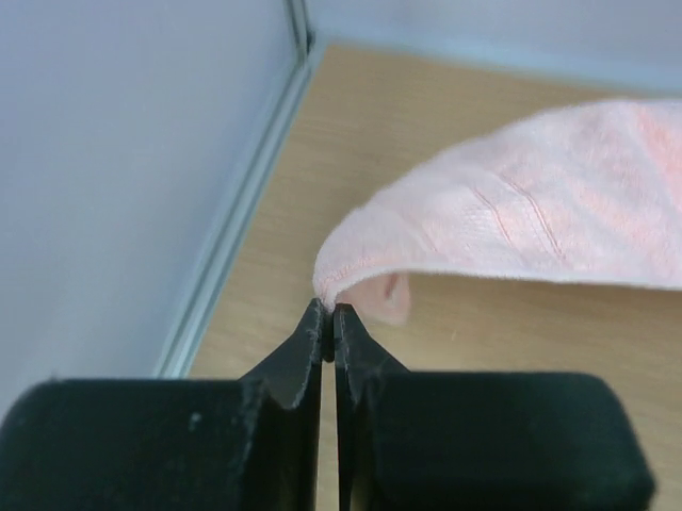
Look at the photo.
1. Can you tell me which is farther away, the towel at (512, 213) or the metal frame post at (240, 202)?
Farther: the metal frame post
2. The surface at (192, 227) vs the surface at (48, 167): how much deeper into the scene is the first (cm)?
By about 20.1 centimetres.
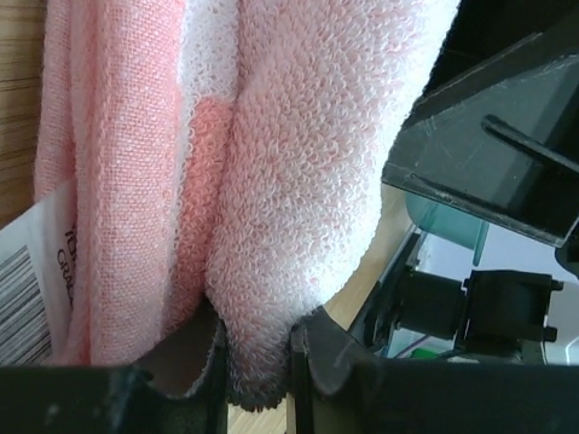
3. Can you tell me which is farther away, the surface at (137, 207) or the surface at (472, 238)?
Farther: the surface at (472, 238)
